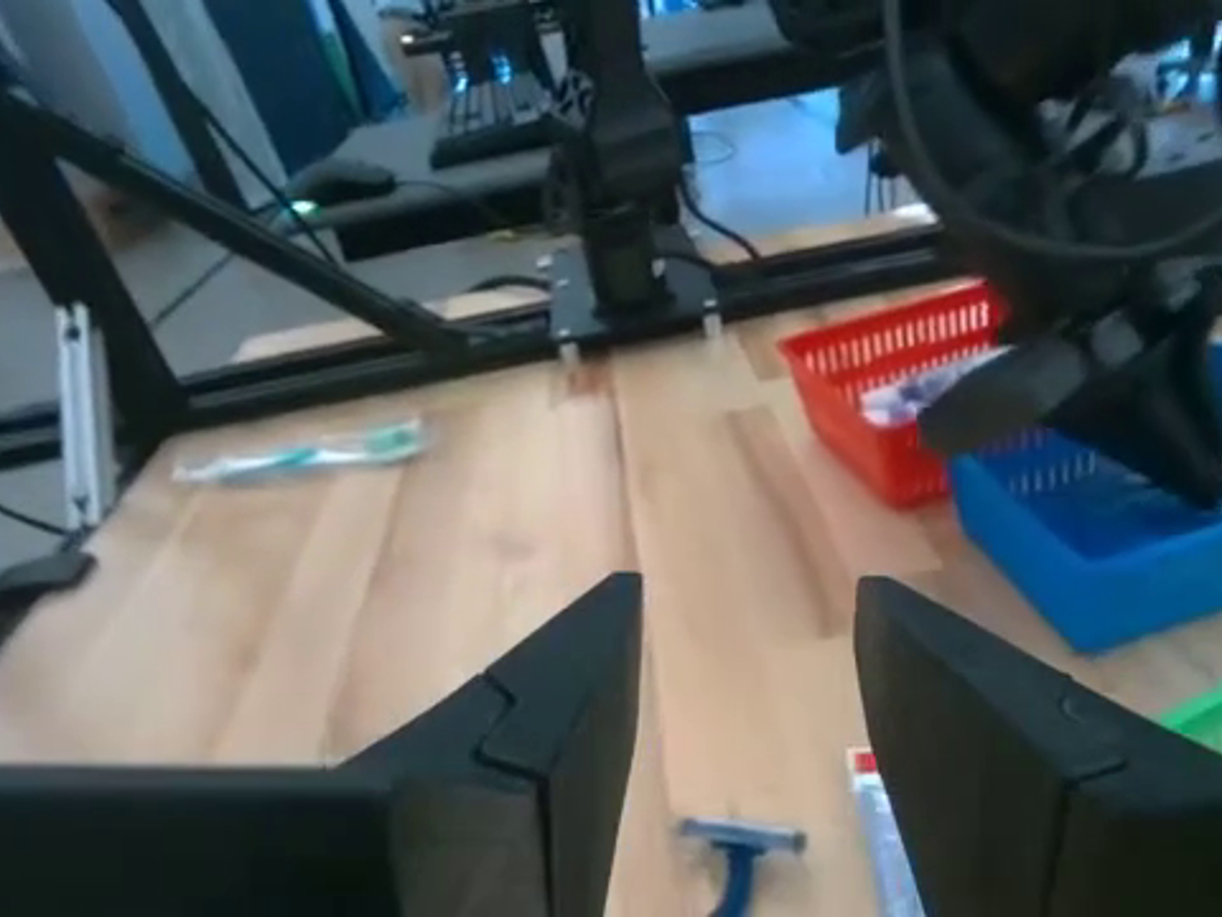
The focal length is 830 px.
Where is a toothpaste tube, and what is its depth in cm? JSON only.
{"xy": [390, 444], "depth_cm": 52.1}
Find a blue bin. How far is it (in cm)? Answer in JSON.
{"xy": [1126, 561], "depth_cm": 28.1}
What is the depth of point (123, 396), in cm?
57.4
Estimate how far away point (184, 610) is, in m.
0.425
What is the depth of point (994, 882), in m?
0.069
